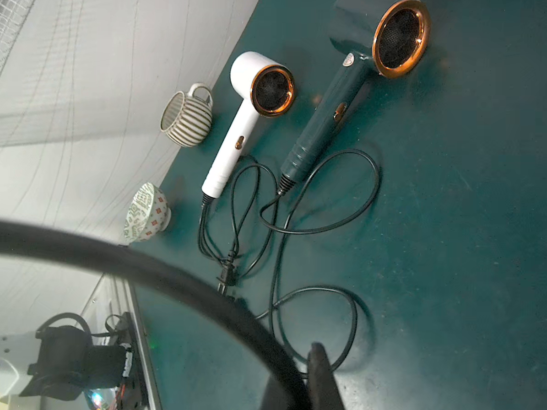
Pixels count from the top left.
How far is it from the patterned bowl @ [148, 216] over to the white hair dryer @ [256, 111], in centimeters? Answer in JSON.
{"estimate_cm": 29.2}
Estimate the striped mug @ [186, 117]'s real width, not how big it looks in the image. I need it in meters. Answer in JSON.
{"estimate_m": 0.109}
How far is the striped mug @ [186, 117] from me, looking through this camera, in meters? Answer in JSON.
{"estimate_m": 0.630}
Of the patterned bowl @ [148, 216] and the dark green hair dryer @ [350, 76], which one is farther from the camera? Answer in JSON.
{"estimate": "patterned bowl"}
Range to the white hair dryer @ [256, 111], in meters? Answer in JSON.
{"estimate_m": 0.516}
